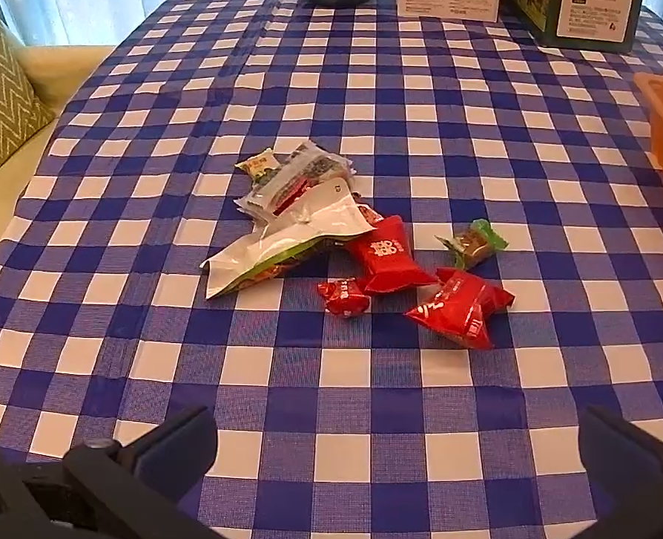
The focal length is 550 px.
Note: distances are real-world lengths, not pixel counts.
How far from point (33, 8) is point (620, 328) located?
1.531m

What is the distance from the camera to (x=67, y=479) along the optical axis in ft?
0.272

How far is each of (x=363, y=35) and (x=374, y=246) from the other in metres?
0.389

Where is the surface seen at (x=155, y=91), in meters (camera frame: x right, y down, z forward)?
(-0.188, -0.184, 0.542)

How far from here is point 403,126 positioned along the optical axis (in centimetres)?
47.9

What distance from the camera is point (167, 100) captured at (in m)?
0.531

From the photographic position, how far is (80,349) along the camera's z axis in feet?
1.068

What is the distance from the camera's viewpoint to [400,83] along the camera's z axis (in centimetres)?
53.0

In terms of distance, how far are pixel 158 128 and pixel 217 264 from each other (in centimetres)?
21.8

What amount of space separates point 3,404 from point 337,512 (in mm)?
218

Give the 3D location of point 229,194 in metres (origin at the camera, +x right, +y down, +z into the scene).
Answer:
(-0.079, -0.057, 0.422)

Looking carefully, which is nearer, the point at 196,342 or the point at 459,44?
the point at 196,342

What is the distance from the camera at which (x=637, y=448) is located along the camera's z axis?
0.091 meters

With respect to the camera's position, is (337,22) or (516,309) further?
(337,22)

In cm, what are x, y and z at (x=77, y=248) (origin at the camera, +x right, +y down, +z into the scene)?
(-19.4, -1.6, 39.1)

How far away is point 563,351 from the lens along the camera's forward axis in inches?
12.08

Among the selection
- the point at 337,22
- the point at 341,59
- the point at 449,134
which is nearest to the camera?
the point at 449,134

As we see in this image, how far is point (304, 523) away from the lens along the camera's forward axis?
9.81 inches

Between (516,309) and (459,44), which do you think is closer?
(516,309)

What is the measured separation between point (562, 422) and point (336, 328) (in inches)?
5.60

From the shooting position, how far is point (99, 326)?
338 millimetres

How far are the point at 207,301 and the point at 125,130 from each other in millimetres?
246

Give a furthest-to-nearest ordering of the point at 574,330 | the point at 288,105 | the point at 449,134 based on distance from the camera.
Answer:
the point at 288,105 → the point at 449,134 → the point at 574,330
